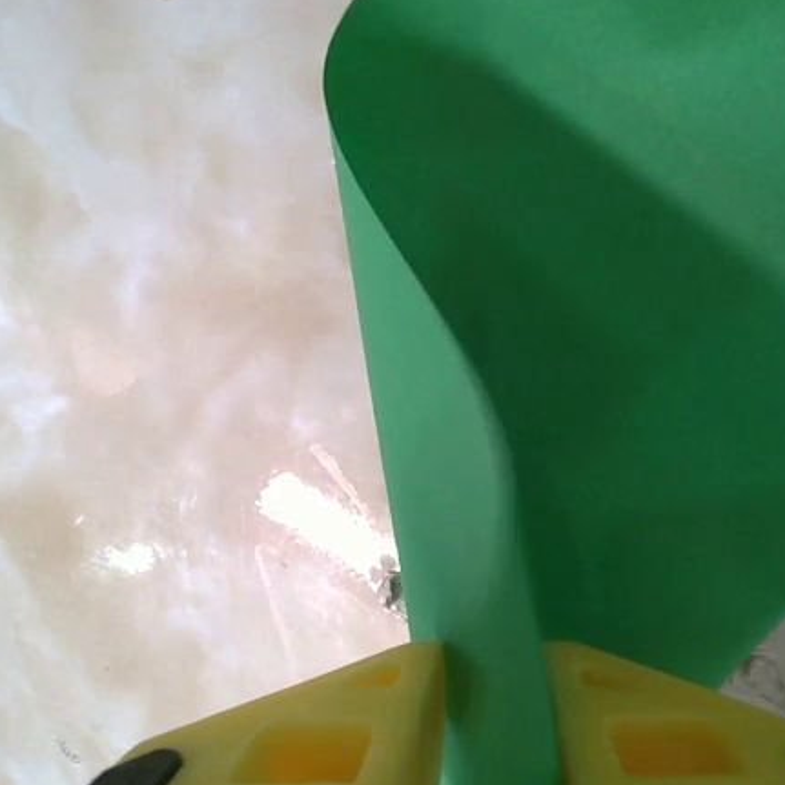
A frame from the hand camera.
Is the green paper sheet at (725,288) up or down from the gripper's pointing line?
The gripper should go up.

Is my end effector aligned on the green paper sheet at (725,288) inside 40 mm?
No

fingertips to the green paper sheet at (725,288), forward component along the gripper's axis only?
Still 1.7 cm.

